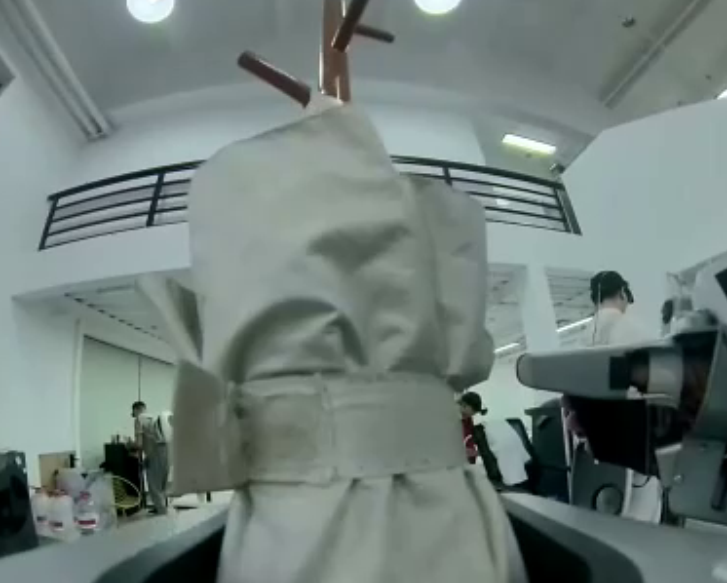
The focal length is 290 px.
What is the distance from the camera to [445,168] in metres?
3.061

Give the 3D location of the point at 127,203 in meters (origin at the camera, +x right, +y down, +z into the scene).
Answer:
(-2.297, -0.981, 2.499)

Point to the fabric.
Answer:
[347, 511]

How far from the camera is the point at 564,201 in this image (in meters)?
3.160

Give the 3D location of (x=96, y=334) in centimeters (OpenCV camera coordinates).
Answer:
(-348.5, 37.7, 304.0)

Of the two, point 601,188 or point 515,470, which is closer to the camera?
point 515,470

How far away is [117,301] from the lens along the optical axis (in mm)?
2919

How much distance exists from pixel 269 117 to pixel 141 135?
5.035 ft

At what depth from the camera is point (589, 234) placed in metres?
2.755

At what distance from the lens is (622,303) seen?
117.0 cm

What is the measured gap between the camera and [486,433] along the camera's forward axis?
60.94 inches

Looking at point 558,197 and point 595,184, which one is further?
point 558,197

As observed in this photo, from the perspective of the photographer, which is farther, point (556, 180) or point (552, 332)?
point (556, 180)

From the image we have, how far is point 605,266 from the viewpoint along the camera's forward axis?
2.555m

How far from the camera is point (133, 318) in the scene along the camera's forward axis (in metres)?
3.520

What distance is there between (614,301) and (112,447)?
5015 mm

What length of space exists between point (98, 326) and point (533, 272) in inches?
201.17

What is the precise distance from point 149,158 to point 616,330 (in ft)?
13.606
